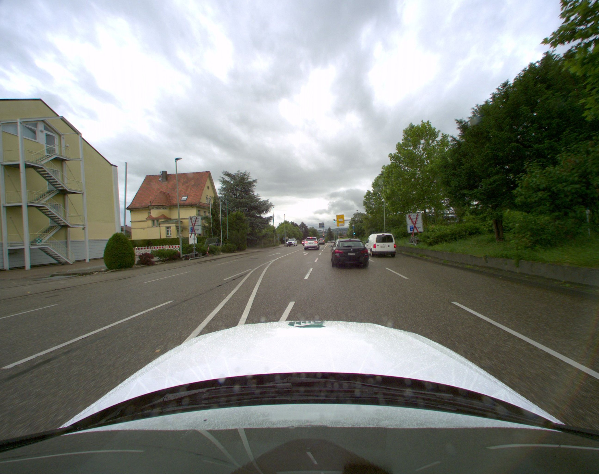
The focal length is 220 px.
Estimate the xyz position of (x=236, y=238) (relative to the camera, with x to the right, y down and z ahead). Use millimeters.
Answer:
(-9391, 435, 31253)

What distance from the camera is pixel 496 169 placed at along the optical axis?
9.28 metres

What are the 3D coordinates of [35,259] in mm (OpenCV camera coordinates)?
(-23026, 2046, 19218)

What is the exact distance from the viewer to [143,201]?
45.8m

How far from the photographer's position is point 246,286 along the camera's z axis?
729cm

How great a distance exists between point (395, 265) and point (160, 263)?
661 inches

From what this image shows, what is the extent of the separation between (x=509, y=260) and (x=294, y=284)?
8.10 m

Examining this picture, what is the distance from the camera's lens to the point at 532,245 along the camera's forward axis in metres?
8.36

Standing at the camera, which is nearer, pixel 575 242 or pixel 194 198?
pixel 575 242

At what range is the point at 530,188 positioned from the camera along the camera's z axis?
7082 mm

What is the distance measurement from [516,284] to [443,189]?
624cm

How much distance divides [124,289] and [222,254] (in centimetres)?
1814

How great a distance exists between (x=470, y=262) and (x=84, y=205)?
33638 mm

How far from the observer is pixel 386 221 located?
2848 cm

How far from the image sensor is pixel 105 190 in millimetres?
25902

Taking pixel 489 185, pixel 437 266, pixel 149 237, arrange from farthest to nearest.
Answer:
pixel 149 237
pixel 437 266
pixel 489 185

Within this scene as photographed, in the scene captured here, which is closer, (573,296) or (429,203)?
(573,296)

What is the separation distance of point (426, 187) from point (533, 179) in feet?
45.5

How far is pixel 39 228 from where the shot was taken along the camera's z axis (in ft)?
64.3

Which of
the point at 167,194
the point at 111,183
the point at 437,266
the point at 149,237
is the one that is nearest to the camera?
the point at 437,266

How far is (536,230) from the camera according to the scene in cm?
807

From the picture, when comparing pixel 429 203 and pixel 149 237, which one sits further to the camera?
pixel 149 237

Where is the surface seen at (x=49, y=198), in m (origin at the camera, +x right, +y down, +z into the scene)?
(-22.26, -3.16, 19.58)
